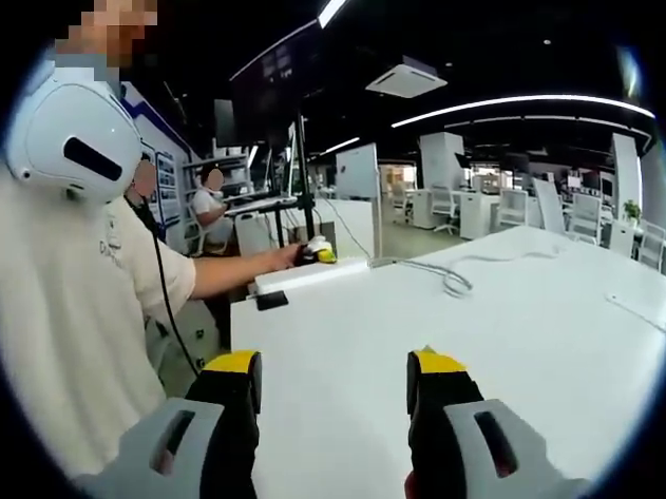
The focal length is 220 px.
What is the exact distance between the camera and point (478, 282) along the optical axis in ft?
1.113

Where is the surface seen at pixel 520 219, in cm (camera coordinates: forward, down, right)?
(235.1, -44.7, 273.2)

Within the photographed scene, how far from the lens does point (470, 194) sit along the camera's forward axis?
2995 millimetres

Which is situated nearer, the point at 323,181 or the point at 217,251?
the point at 217,251

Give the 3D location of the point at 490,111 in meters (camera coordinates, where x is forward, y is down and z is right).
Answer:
(3.270, -3.102, 3.481)

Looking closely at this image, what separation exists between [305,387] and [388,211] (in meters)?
5.187

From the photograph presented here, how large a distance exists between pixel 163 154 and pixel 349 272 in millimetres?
3845

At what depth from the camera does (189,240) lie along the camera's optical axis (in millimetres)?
3352

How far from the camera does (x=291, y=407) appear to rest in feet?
0.507

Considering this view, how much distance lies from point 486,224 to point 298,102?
138.67 inches

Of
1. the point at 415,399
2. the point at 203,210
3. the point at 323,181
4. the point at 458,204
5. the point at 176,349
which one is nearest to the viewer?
the point at 415,399

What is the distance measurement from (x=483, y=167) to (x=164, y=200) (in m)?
6.647

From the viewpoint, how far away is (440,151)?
4605mm

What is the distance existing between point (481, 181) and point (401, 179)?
1913 millimetres

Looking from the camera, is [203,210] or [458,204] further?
[458,204]

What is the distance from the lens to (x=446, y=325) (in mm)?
245

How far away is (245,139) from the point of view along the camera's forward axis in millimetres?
1127

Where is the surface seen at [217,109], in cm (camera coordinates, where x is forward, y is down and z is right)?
(103.1, -86.9, -70.8)

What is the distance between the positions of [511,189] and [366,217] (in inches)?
97.86

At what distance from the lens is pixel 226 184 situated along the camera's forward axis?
13.787 ft

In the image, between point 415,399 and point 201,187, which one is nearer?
point 415,399

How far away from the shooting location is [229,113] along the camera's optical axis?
104.9 cm

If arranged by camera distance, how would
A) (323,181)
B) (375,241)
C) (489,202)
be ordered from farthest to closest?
1. (323,181)
2. (489,202)
3. (375,241)
